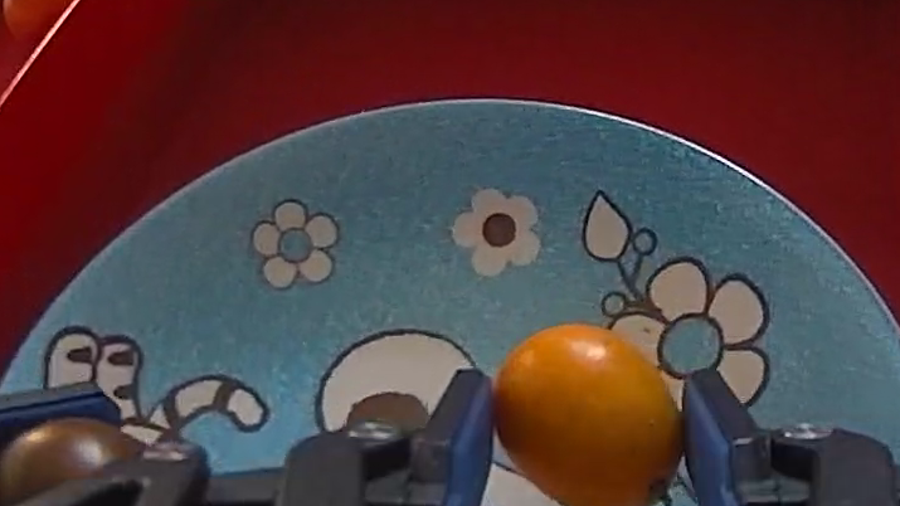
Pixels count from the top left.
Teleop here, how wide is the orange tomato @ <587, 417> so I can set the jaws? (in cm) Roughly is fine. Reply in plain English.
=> That'd be about 3 centimeters.
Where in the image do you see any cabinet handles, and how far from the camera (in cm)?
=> I can't tell, because I don't see any cabinet handles.
